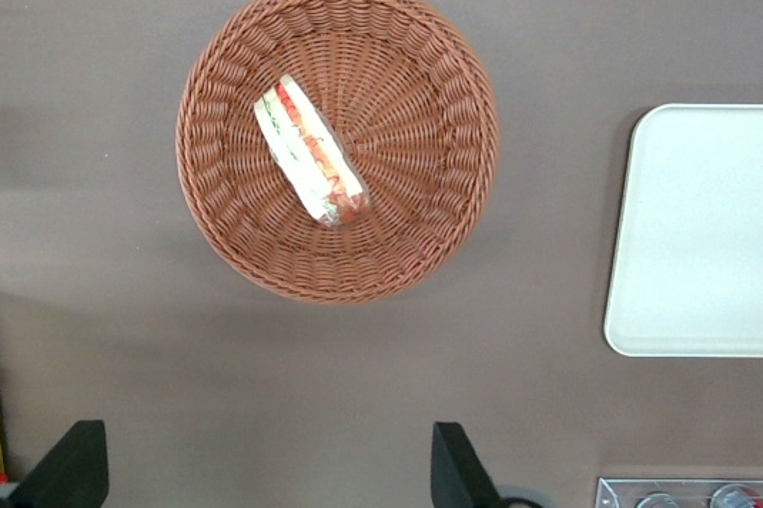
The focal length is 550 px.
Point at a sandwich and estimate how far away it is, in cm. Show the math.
Position in the image: (311, 150)
Edge pixels: (281, 169), (335, 135)
Apparent size = sqrt((335 - 281)^2 + (169 - 135)^2) = 64 px
Real size ≈ 5.3 cm
Depth = focal length * real size / apparent size = 550 * 5.3 / 64 = 45.5 cm
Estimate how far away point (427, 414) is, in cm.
63.0
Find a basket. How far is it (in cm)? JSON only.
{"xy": [425, 210], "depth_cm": 55.8}
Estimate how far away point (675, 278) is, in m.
0.58
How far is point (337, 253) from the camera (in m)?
0.57
